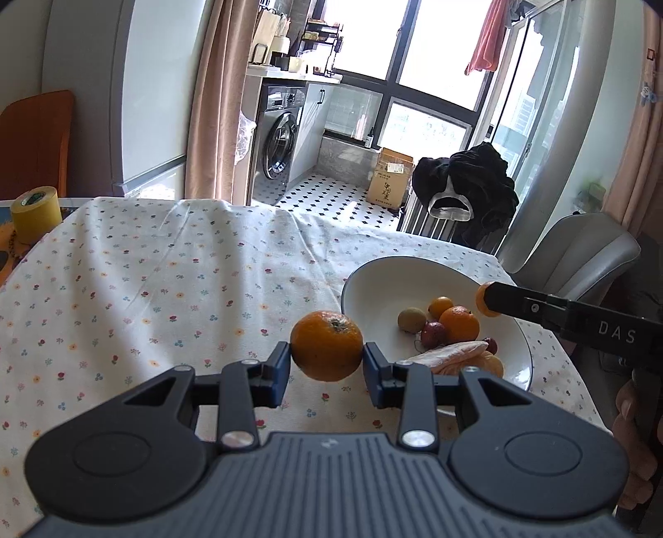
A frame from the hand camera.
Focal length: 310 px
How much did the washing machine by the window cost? Can't tell from the photo.
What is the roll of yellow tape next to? The roll of tape is next to the edge of the tablecloth, on the left side.
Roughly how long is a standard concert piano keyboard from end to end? A full 88-key piano keyboard is about 1.2 metres long.
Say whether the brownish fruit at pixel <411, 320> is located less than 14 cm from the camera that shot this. no
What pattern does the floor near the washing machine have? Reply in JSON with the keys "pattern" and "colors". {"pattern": "dotted tiles", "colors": ["white", "black"]}
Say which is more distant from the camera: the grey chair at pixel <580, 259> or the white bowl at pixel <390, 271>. the grey chair
